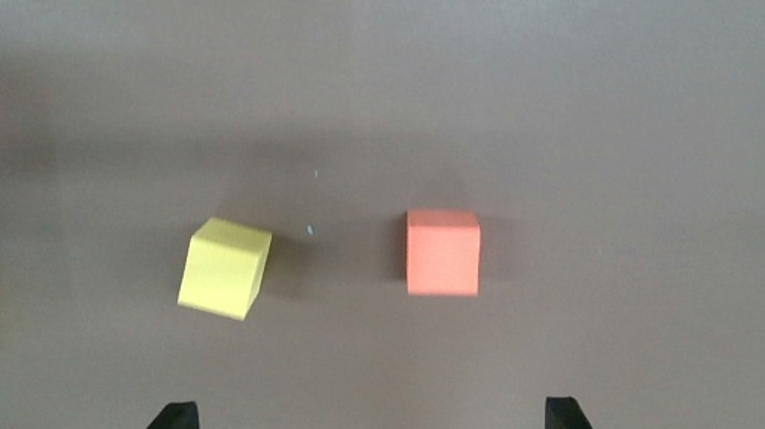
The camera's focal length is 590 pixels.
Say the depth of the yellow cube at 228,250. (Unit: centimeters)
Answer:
50.2
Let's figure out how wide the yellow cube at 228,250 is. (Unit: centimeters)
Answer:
6.4
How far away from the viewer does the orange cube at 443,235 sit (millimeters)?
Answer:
504
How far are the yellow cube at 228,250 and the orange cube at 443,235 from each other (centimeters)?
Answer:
18.5
